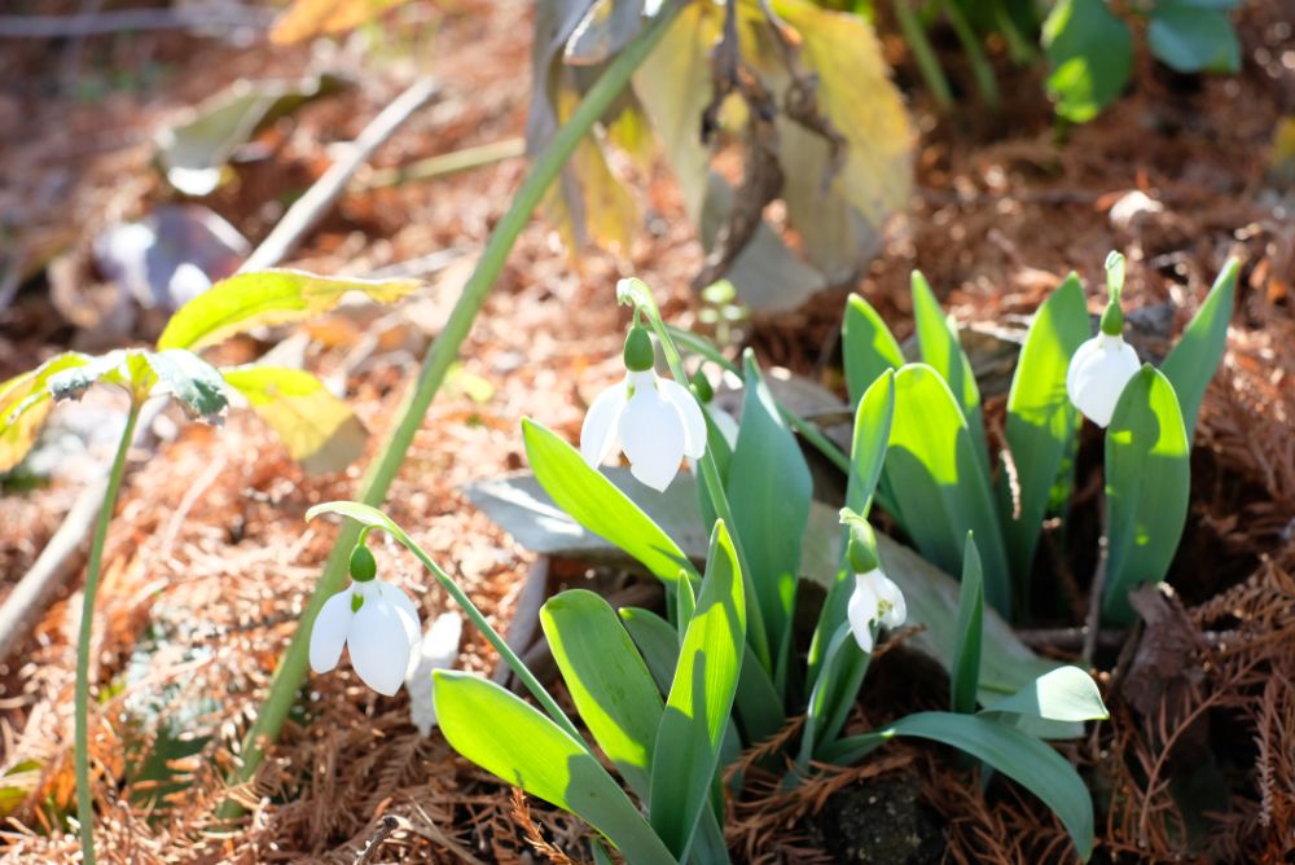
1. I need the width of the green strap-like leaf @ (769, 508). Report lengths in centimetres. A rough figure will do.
Approximately 2 cm.
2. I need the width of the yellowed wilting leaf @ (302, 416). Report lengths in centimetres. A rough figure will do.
Approximately 2 cm.
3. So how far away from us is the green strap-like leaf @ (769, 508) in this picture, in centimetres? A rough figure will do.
The camera is 52 cm from the green strap-like leaf @ (769, 508).
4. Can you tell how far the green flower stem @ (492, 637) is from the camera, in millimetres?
Looks like 457 mm.
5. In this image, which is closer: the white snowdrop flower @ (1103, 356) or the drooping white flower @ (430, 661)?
The white snowdrop flower is nearer.
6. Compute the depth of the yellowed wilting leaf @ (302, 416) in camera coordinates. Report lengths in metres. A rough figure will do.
Somewhere near 0.60 m.
